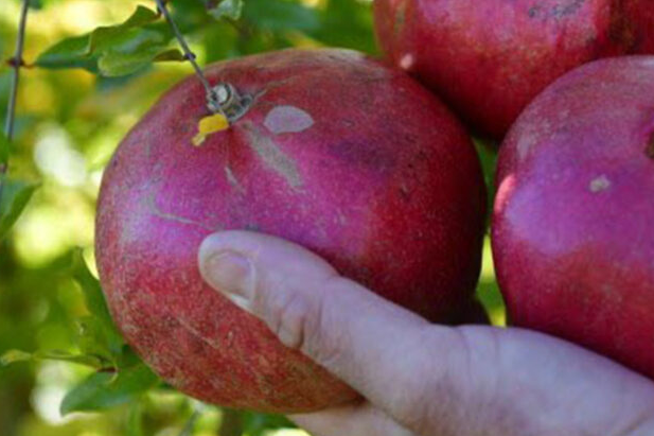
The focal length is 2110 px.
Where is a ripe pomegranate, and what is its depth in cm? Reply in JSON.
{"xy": [297, 189], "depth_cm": 50.6}
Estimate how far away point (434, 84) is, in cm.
56.1
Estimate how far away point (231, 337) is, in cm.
51.0
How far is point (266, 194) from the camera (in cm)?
50.5
